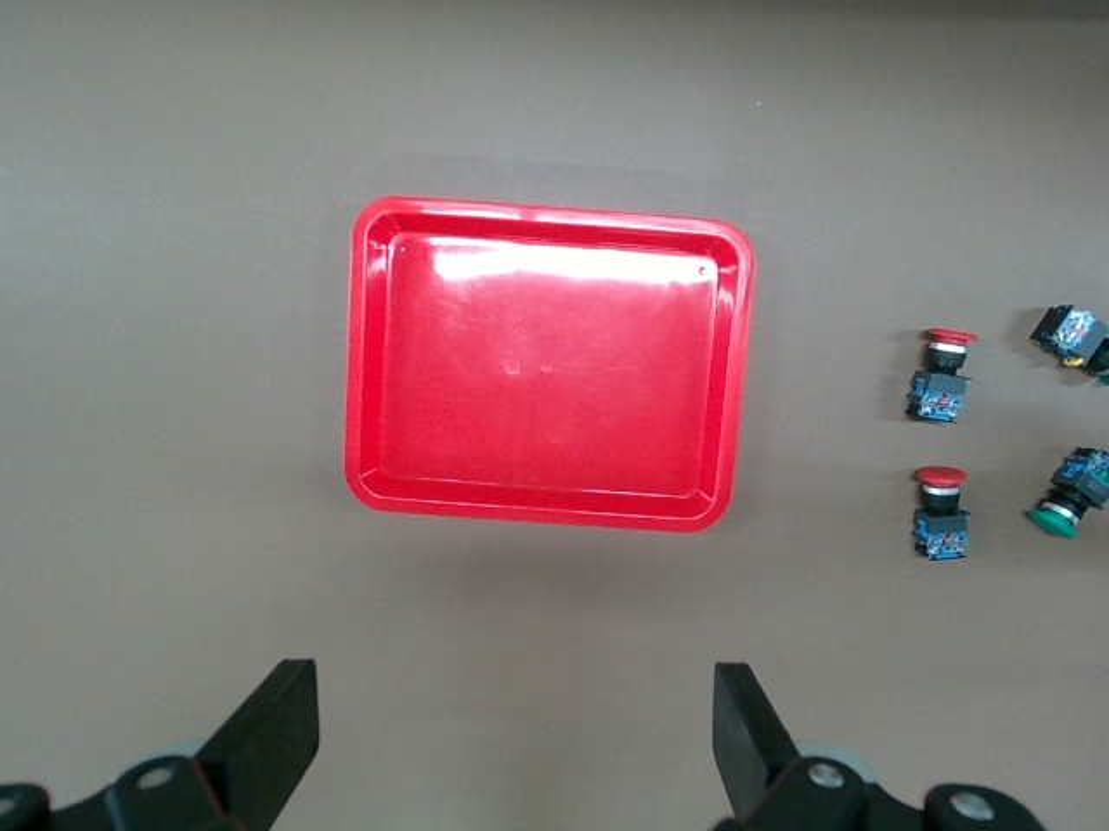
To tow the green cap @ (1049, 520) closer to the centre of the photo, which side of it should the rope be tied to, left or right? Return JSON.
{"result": "left"}

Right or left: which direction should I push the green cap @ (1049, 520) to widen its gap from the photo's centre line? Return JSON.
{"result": "right"}

